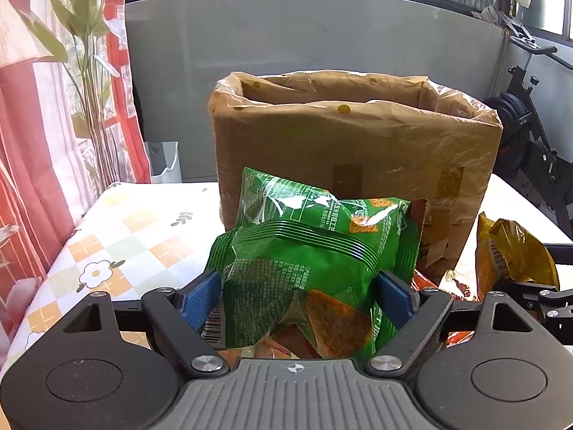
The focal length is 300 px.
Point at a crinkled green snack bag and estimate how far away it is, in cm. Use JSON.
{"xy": [285, 272], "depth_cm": 11.9}
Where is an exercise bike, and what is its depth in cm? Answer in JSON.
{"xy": [524, 148], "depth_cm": 127.1}
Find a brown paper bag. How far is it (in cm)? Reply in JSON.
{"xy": [353, 135], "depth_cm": 25.6}
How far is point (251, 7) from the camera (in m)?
1.187
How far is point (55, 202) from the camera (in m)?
0.415
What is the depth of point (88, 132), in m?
0.518
